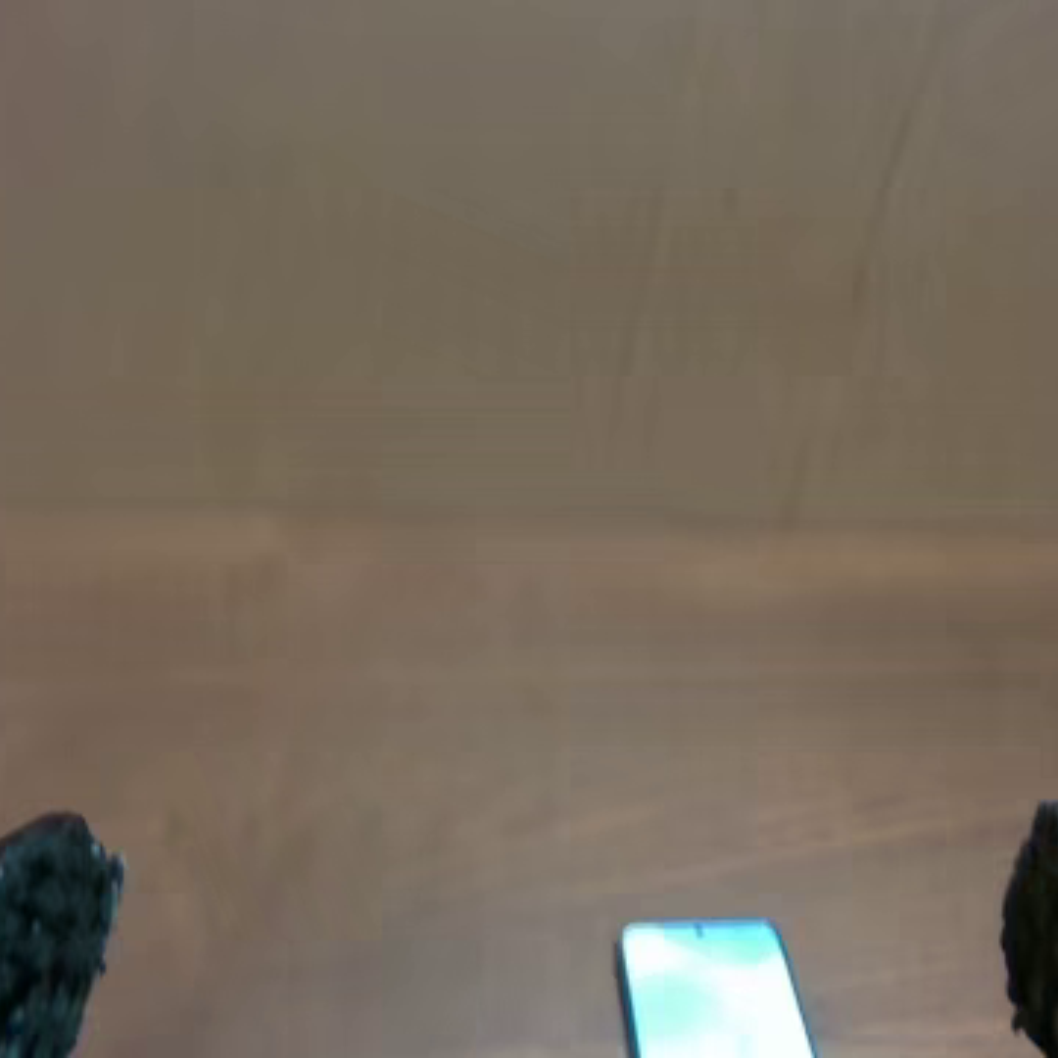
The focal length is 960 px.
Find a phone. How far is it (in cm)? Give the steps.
Position in the image: (709, 997)
Edge pixels: (621, 988), (794, 988)
Size in pixels = 794 - 621 = 173 px
Real size ≈ 7.6 cm
Distance = focal length × real size / size in pixels = 960 × 7.6 / 173 = 42.2 cm
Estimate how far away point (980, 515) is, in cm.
75.4
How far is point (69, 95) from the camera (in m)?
0.506
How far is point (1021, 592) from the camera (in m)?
0.698
